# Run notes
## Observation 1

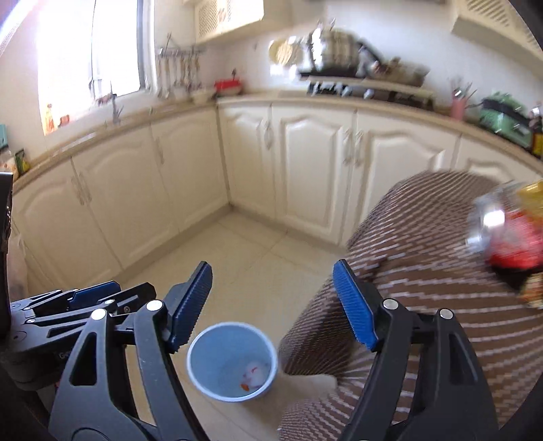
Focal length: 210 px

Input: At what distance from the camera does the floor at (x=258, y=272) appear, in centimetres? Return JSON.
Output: {"estimate_cm": 102.1}
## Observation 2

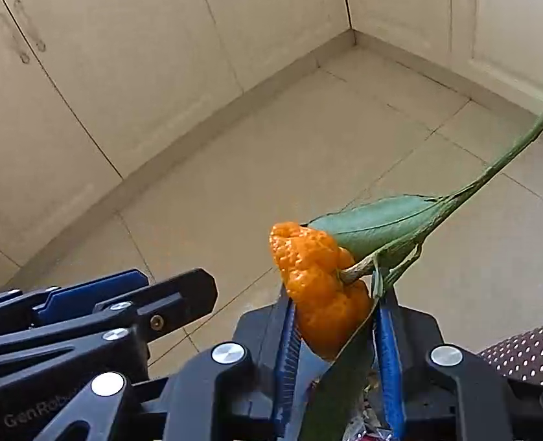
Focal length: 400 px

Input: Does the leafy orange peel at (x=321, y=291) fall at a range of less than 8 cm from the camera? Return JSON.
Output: {"estimate": false}
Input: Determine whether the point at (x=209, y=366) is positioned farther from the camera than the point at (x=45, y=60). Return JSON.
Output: {"estimate": false}
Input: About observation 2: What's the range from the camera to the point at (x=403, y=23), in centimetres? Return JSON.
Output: {"estimate_cm": 97.0}
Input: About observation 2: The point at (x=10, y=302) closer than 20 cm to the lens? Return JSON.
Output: {"estimate": true}
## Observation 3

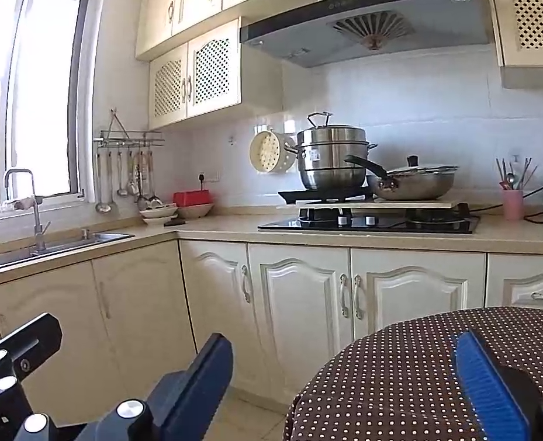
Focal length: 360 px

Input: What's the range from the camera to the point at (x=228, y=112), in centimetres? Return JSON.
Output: {"estimate_cm": 175.4}
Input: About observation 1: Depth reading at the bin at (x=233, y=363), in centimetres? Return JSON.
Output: {"estimate_cm": 58.6}
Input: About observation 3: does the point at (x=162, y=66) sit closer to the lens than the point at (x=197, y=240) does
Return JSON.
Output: {"estimate": false}
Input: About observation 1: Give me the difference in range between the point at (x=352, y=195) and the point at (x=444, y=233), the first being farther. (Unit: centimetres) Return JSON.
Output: {"estimate_cm": 69.2}
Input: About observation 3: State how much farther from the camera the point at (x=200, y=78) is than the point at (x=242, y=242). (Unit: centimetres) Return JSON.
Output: {"estimate_cm": 40.6}
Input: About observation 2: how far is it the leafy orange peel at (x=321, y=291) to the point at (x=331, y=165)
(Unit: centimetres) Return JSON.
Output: {"estimate_cm": 90.7}
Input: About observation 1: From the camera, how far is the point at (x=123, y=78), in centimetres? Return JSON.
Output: {"estimate_cm": 103.2}
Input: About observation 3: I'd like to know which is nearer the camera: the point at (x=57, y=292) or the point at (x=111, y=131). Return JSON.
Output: {"estimate": "point at (x=57, y=292)"}
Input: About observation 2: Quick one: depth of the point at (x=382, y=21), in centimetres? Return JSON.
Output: {"estimate_cm": 103.0}
